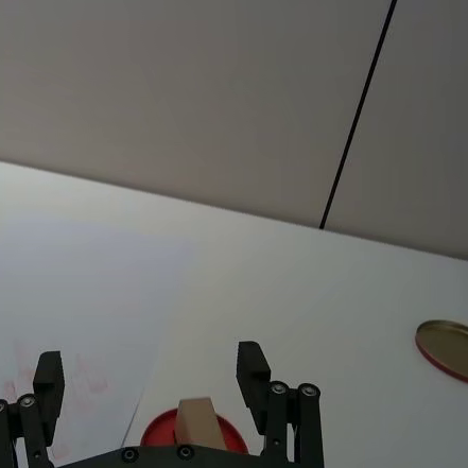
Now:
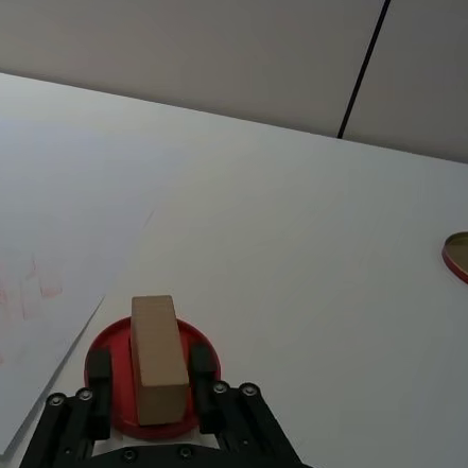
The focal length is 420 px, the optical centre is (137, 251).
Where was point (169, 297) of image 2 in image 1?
[208, 399]
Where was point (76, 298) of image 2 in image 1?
[120, 392]
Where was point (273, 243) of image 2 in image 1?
[277, 333]
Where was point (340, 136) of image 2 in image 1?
[322, 226]
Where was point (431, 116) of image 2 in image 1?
[396, 214]
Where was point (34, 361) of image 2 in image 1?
[95, 452]
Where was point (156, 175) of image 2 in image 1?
[171, 269]
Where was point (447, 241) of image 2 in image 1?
[418, 328]
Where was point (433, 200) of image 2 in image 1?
[404, 288]
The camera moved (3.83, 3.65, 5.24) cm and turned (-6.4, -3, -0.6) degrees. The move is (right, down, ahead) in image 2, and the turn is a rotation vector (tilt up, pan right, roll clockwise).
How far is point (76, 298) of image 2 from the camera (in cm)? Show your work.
Same point in image 1: (120, 392)
Lens distortion: small
Corrected for the turn = (120, 392) rotated by (6.4, 3, 0.6) degrees = (141, 341)
Disparity in x = 141 - 76 = 65 px
Pixels from centre = 141 - 137 = 4 px
Depth = (focal length * move right - pixels from centre * move ahead) / disparity = (420 * 3.83 - 4 * 5.24) / 65 = (1608.6 - 20.96) / 65 = 1587.64 / 65 = 24.4 cm
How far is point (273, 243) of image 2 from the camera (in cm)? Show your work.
Same point in image 1: (277, 333)
Lens distortion: small
Corrected for the turn = (277, 333) rotated by (6.4, 3, 0.6) degrees = (299, 288)
Disparity in y = 288 - 243 = 45 px
Pixels from centre = 288 - 251 = 37 px
Depth = (focal length * move down - pixels from centre * move ahead) / disparity = (420 * 3.65 - 37 * 5.24) / 45 = (1533 - 193.88) / 45 = 1339.12 / 45 = 29.8 cm
